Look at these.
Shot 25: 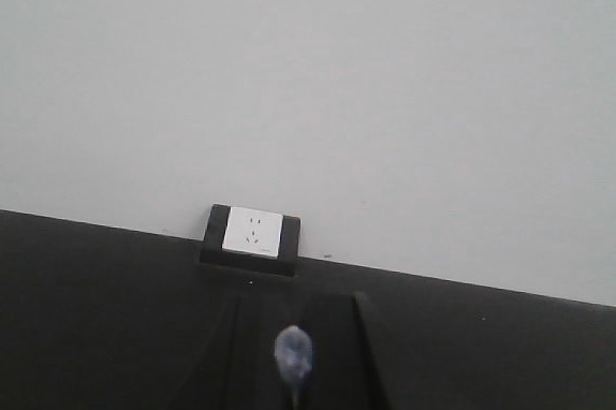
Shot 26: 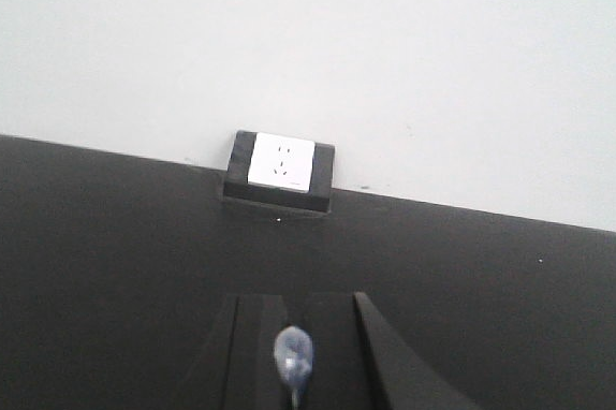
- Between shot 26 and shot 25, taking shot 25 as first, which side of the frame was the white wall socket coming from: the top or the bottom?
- The bottom.
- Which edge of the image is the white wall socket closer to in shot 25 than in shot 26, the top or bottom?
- Bottom.
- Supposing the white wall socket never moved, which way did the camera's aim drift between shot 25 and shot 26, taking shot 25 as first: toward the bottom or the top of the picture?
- The bottom.
